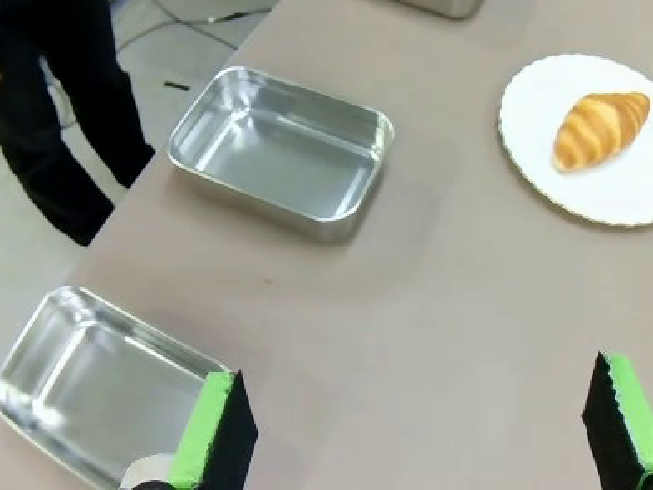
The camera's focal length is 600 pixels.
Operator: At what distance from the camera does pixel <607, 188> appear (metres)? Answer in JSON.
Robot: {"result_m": 0.547}
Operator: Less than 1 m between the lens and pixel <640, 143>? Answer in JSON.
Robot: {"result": true}
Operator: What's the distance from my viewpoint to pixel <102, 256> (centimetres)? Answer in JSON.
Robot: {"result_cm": 52.7}
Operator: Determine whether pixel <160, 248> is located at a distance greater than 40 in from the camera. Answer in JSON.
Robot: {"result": false}
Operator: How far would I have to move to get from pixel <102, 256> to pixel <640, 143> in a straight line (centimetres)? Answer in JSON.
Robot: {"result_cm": 55.2}
